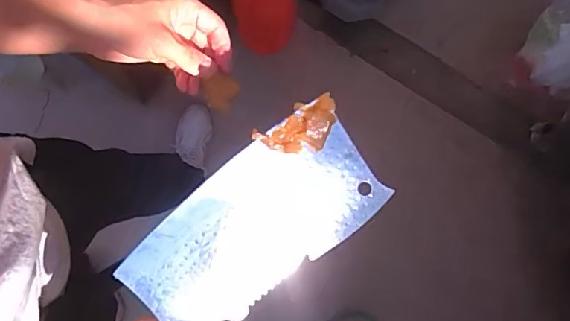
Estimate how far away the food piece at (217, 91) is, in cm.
43.1
